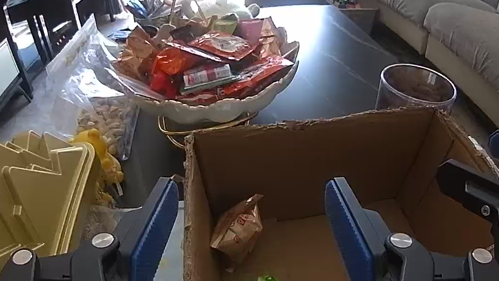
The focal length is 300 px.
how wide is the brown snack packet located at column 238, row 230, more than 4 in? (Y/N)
N
